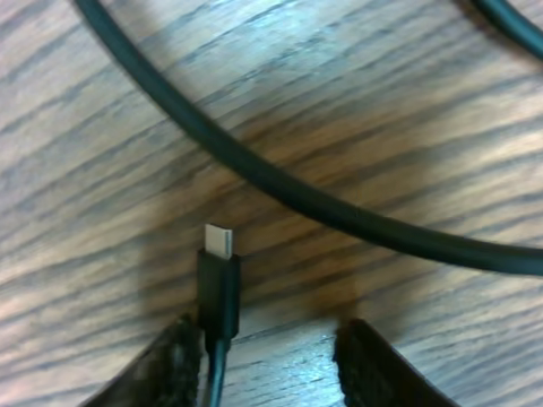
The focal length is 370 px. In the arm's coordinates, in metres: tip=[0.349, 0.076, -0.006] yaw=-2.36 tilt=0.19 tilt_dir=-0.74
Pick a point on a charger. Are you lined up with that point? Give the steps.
Charger: pixel (220, 277)
Where the gripper would land: (278, 330)
Gap right in the image ≈ -0.014 m
Gap up in the image ≈ 0.018 m
Image right, in the arm's axes = (cos(yaw), sin(yaw)) = (cos(-2.36), sin(-2.36)) = (-0.710, -0.704)
Image up, in the arm's axes = (-sin(yaw), cos(yaw)) = (0.704, -0.710)
Move = gap right * image right + gap up * image up = -0.014 * (-0.710, -0.704) + 0.018 * (0.704, -0.710) = (0.023, -0.003) m
Goal = tip + move = (0.349, 0.076) + (0.023, -0.003) = (0.372, 0.073) m
Distance to move = sqrt(0.023^2 + (-0.003)^2) = 0.023 m
Lined up (within 0.02 m)? 0.023 >= 0.02, so no
